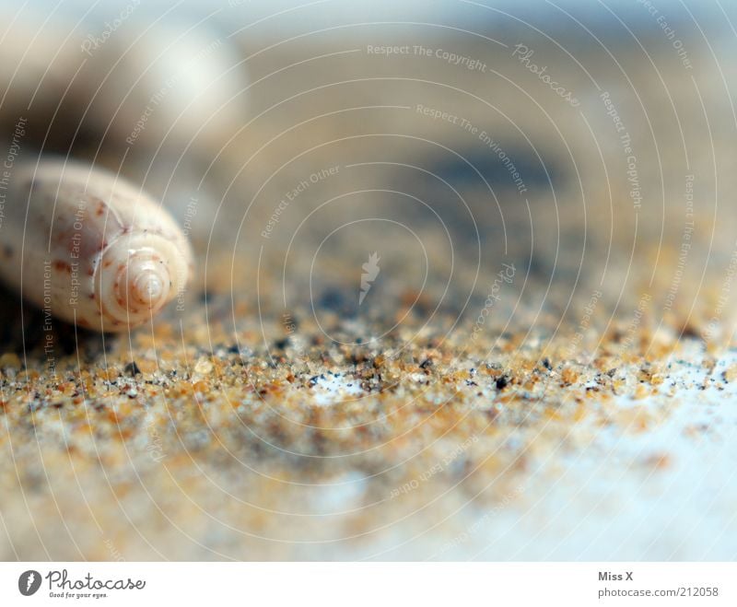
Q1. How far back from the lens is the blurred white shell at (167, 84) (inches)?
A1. 2.9 inches.

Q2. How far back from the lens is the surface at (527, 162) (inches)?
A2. 3.2 inches.

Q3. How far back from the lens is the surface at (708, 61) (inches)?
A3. 3.0 inches.

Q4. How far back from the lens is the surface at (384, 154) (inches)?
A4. 3.1 inches.

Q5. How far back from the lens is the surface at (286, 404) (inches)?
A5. 2.8 inches.

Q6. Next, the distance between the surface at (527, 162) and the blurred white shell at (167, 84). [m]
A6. That's roughly 0.029 meters.

